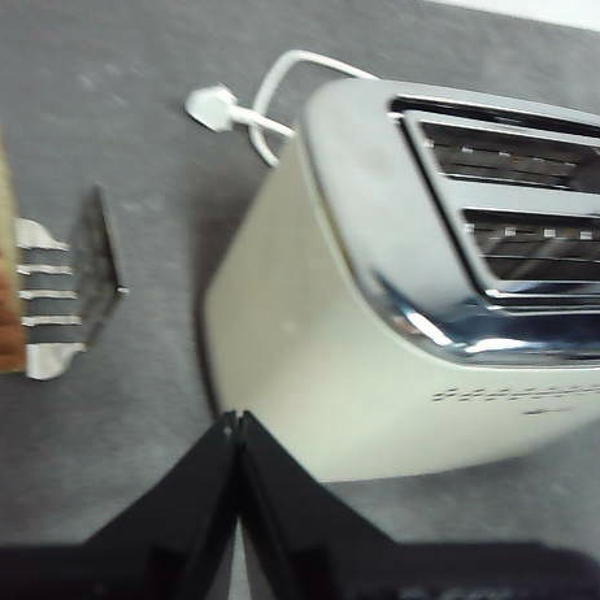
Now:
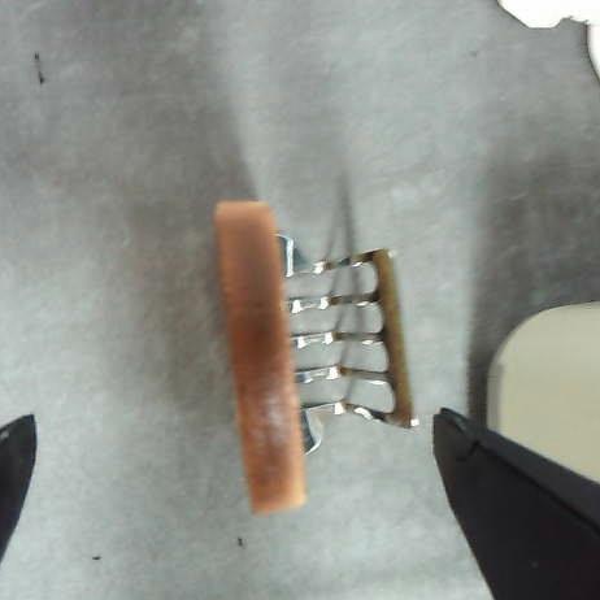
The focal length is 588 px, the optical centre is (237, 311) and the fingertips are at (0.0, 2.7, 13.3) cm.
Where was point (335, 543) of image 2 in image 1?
[76, 463]
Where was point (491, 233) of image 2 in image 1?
[201, 235]
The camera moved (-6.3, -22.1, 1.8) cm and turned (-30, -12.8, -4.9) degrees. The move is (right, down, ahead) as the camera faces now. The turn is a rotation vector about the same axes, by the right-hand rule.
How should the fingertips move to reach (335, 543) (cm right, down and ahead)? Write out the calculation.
Match in image 1: (76, 463)
Lens distortion: small
Without the rotation = (76, 463) rotated by (30, 12.8, 4.9) degrees = (214, 139)
Disparity in y = 139 - 543 = -404 px
Pixels from centre = 139 - 311 = -172 px
Depth = (focal length × move down - pixels from centre × move ahead) / disparity = (588 × (-22.1) - (-172) × 1.8) / (-404) = (-12994.8 - (-309.6)) / (-404) = -12685.2 / (-404) = 31.4 cm
Right of the camera = (x - centre x) × depth / focal length = (335 - 237) × 31.4 / 588 = 5.2 cm
Down from the camera = (y - centre y) × depth / focal length = (543 - 311) × 31.4 / 588 = 12.4 cm
From the fingertips = (right, down, depth) - fingertips = (5.2, 12.4, 31.4) - (0.0, 2.7, 13.3) = (5.2, 9.7, 18.1) cm
Between the fingers? no
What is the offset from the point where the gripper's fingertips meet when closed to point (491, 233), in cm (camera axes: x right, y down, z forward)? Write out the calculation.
Match in image 1: (201, 235)
Lens distortion: small
Without the rotation = (201, 235) rotated by (30, 12.8, 4.9) degrees = (369, -141)
Disparity in y = -141 - 233 = -374 px
Pixels from centre = -141 - 311 = -452 px
Depth = (focal length × move down - pixels from centre × move ahead) / disparity = (588 × (-22.1) - (-452) × 1.8) / (-374) = (-12994.8 - (-813.6)) / (-374) = -12181.2 / (-374) = 32.6 cm
Right of the camera = (x - centre x) × depth / focal length = (491 - 237) × 32.6 / 588 = 14.1 cm
Down from the camera = (y - centre y) × depth / focal length = (233 - 311) × 32.6 / 588 = -4.3 cm
From the fingertips = (right, down, depth) - fingertips = (14.1, -4.3, 32.6) - (0.0, 2.7, 13.3) = (14.1, -7.0, 19.3) cm
Between the fingers? no
